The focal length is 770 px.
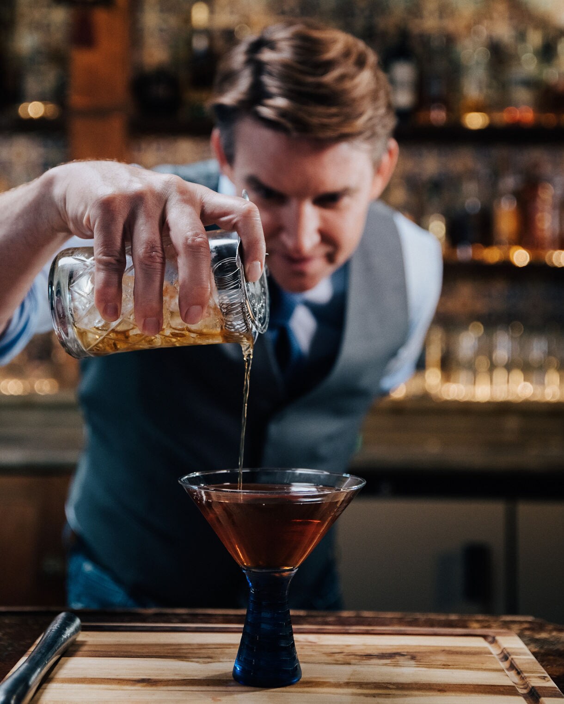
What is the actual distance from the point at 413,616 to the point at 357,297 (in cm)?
74

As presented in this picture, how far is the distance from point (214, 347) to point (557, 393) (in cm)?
181

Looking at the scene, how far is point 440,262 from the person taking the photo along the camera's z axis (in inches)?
71.5

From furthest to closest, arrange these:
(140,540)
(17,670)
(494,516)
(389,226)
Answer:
(494,516), (389,226), (140,540), (17,670)

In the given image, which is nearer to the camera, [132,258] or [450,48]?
[132,258]

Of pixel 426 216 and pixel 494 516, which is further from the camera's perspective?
pixel 426 216

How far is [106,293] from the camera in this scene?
0.67m

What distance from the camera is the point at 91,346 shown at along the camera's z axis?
79 centimetres

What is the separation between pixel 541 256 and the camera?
2764mm

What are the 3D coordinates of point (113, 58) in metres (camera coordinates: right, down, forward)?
(-0.60, -1.04, 2.73)

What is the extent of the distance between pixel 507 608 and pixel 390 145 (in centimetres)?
143

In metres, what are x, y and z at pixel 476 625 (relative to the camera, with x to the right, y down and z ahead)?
(0.23, 0.32, 0.90)

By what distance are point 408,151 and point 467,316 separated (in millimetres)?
678

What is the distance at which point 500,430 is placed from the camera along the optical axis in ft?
8.77

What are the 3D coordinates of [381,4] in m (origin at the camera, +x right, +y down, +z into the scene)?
(0.38, -1.34, 2.96)

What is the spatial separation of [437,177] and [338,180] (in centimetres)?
189

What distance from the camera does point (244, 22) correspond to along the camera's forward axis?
9.77 ft

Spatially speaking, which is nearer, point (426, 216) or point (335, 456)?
point (335, 456)

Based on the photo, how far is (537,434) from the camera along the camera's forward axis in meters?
2.66

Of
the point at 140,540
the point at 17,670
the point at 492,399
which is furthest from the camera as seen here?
the point at 492,399

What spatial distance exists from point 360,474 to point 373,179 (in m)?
1.15

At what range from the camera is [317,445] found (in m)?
1.49

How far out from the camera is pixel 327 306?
1545 millimetres
